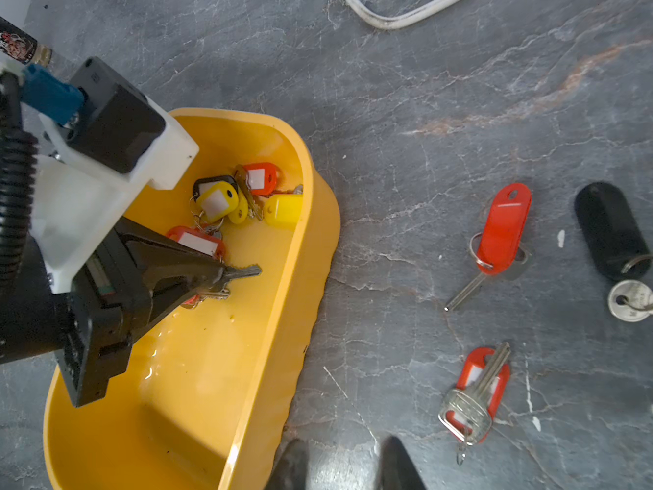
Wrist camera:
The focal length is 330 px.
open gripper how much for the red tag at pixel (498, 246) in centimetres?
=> 1.9 cm
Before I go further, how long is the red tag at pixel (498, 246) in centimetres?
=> 4.9 cm
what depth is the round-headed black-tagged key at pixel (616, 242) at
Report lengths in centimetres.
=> 16.1 cm
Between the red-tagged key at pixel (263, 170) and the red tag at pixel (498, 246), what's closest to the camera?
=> The red tag
